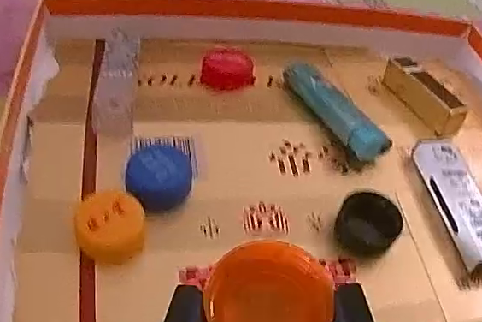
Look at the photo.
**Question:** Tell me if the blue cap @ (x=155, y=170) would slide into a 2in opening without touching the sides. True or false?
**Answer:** True

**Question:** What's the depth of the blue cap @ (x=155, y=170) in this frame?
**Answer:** 8.8in

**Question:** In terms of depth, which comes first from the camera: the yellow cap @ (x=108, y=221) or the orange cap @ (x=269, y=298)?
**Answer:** The orange cap

